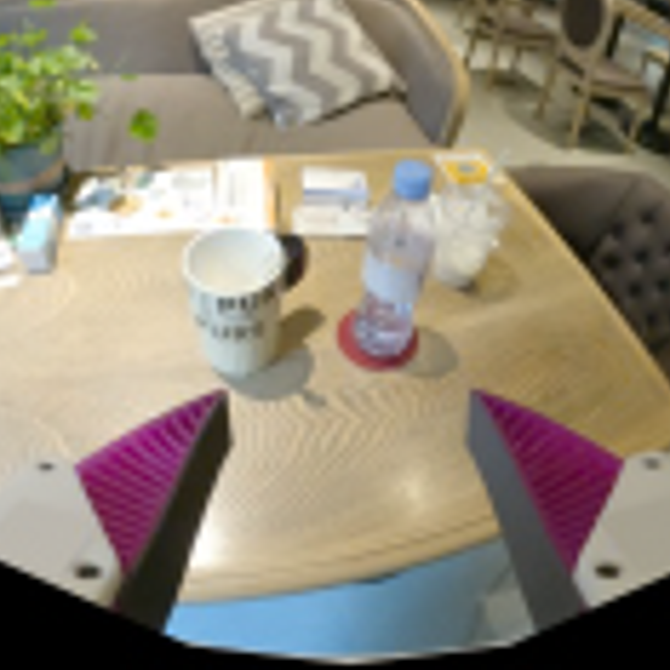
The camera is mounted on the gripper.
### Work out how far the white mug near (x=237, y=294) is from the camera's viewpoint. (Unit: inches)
That's 15.9 inches.

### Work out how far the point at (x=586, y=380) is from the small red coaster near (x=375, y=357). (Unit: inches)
Roughly 9.8 inches.

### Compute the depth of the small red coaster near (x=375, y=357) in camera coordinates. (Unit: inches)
I'd estimate 21.1 inches.

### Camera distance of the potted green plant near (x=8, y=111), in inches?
Roughly 19.2 inches from the viewpoint.

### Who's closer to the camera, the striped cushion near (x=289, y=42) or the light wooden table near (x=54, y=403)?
Going with the light wooden table.

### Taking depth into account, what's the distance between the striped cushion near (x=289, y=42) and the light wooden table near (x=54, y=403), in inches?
~46.1 inches

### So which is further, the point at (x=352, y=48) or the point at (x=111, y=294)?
I'd go with the point at (x=352, y=48).

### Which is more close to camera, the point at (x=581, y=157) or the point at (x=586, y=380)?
The point at (x=586, y=380) is closer to the camera.

